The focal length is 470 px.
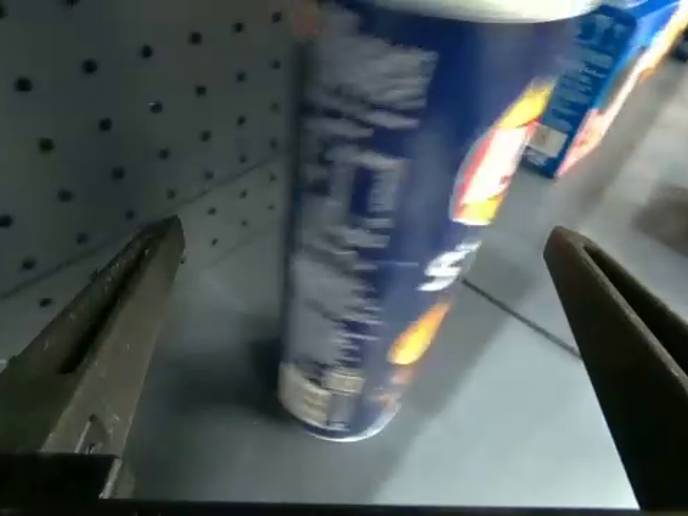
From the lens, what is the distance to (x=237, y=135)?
0.260 metres

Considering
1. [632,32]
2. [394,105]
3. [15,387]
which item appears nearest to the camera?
[15,387]

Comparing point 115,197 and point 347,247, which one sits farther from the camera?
point 115,197

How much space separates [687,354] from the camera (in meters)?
0.088

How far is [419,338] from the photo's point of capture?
0.569 feet

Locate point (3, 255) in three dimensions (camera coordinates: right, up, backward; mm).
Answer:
(-140, 1, -186)

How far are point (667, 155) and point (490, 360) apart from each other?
34.6 cm

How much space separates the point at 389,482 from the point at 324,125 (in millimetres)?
167

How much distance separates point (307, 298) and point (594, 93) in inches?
12.64

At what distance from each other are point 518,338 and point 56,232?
0.250 meters

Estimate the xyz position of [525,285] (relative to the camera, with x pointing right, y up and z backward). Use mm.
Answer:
(118, -18, -312)

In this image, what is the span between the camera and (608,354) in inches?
3.92

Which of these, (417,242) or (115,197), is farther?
(115,197)

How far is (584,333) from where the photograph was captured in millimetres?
109

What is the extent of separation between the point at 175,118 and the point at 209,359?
0.403ft

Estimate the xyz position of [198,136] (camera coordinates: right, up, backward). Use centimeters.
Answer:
(-7.5, 6.2, -23.8)

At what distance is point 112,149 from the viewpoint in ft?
0.663

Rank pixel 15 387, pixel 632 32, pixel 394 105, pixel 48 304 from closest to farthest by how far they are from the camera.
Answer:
pixel 15 387 → pixel 394 105 → pixel 48 304 → pixel 632 32

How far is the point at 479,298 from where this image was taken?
0.978 feet

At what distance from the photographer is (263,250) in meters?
0.313

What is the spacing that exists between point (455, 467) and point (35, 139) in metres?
0.228

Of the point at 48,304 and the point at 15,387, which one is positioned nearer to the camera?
the point at 15,387

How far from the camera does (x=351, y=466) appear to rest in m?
0.216
